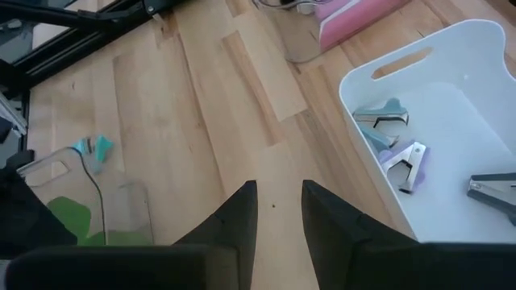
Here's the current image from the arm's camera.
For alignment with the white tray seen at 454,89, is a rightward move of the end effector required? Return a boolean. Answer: true
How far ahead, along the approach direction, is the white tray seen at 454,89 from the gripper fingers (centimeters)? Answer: 18.6
